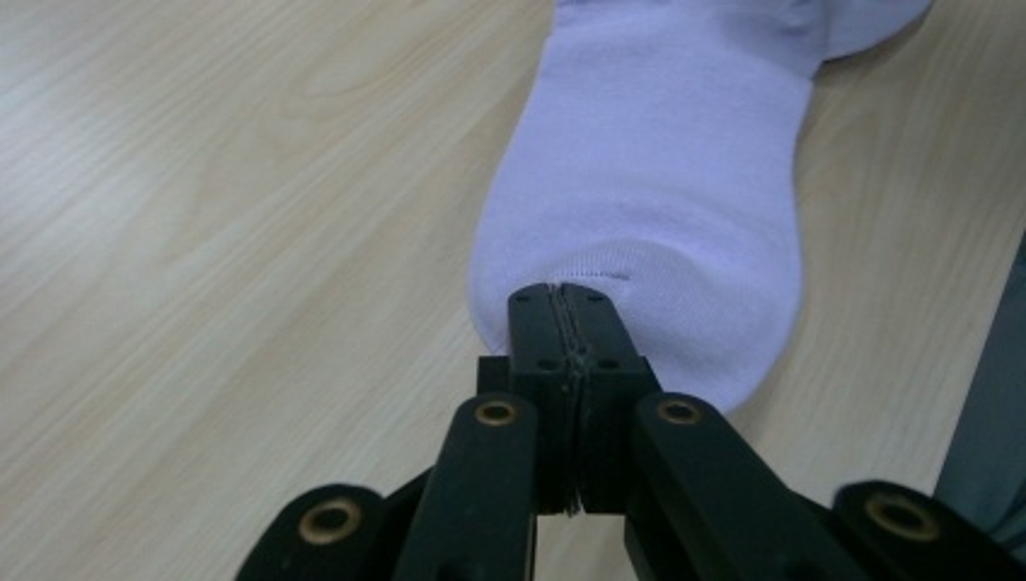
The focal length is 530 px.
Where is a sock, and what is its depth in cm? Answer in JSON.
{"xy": [640, 204], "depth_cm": 15.9}
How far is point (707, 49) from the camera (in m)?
0.19
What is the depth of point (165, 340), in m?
0.17
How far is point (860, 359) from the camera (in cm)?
16.4
